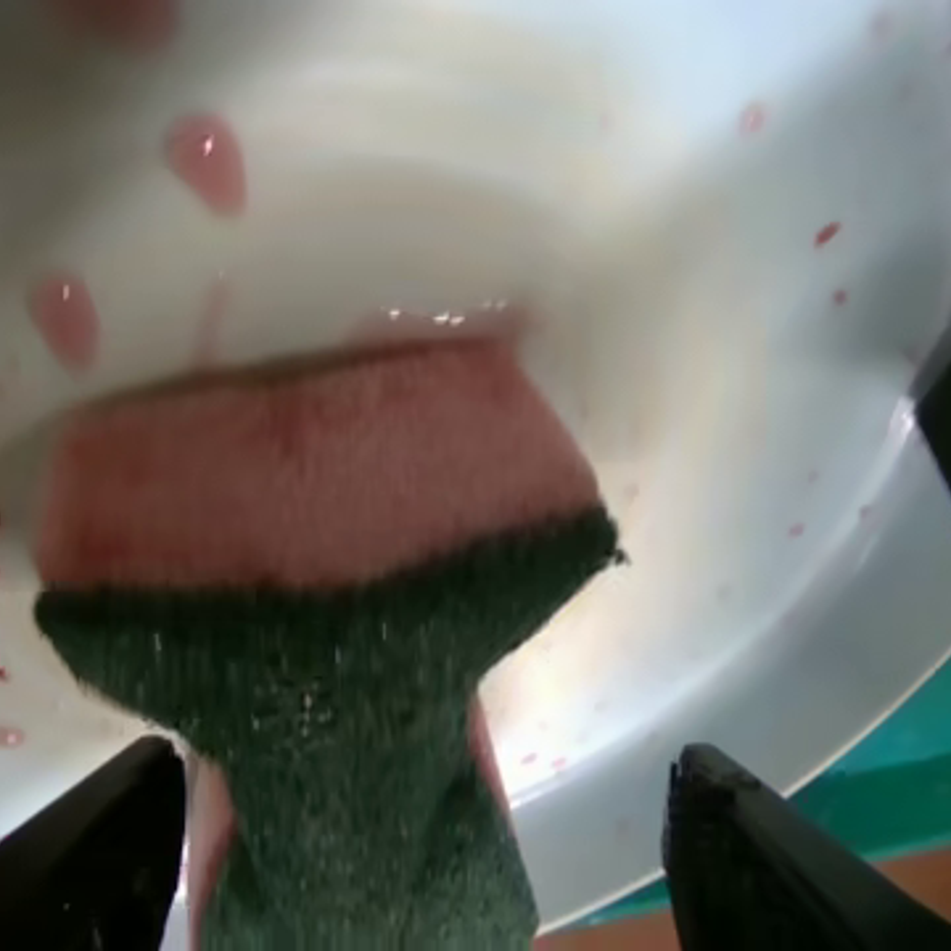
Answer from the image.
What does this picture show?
A reddish and dark green sponge-like item rests in a shiny white dish spotted with red liquid, with dark gripper tips at the lower edge.
in the cam frame, jaws up or down toward the sponge at 331,503
Tell me briefly.
Looks like up.
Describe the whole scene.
A close-up view looks into a glossy white dish with red drops and specks scattered over its surface. A wet-looking item with a reddish part and a rough dark green part sits in it, between two dark gripper tips. Teal and brown surfaces show beyond the rim at the lower right.
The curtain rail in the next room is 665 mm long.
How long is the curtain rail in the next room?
The curtain rail is 665 mm long.
Estimate the camera's range to the sponge at 331,503. Answer in a sentence.
That's 8.3 cm.
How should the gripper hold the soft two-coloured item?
Squeeze gently from both sides.
